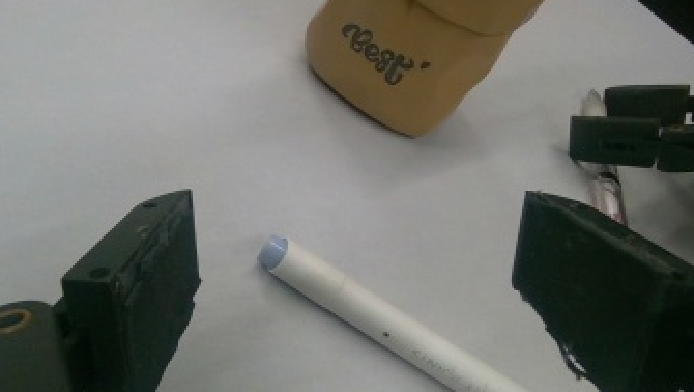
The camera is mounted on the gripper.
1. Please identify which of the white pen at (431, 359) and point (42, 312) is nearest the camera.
Point (42, 312) is closer.
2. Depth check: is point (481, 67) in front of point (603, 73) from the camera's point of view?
Yep
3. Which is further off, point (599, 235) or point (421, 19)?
I'd go with point (421, 19).
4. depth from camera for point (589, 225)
I'd estimate 82 mm.
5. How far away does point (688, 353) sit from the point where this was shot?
Estimated at 69 mm.
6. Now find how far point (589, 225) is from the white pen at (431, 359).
It's about 78 mm.
